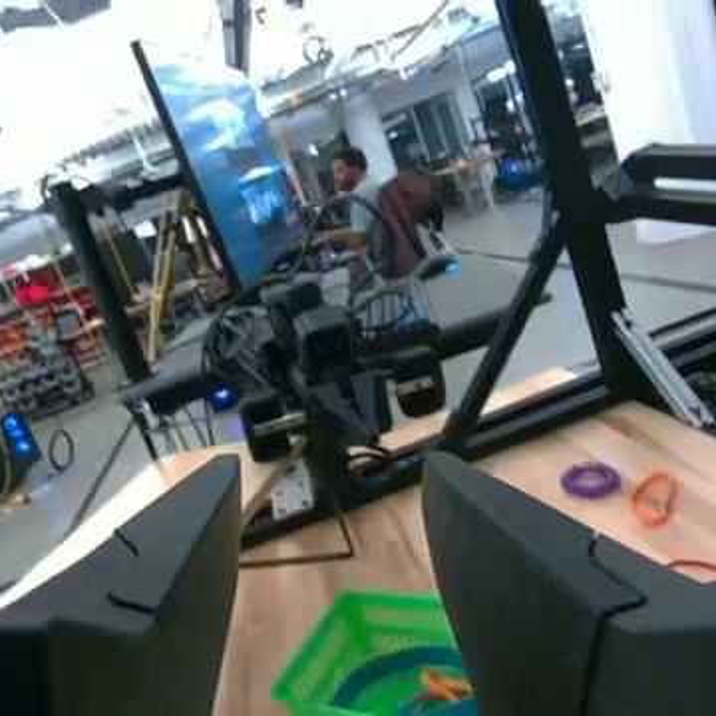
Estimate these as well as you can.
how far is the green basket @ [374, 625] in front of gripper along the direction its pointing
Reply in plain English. The fingertips would draw level with the green basket after a forward move of 30.6cm.
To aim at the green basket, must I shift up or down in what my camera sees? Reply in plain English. As shown by the wrist cam, the gripper reaches the green basket in aim by moving down.
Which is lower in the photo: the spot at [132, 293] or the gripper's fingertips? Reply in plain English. The gripper's fingertips are lower in the photo.
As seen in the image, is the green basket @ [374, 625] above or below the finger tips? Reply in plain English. In the image, the green basket @ [374, 625] is below the finger tips.
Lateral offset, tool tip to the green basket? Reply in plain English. The left/right gap between the gripper fingers and the green basket measures 6.6cm right.
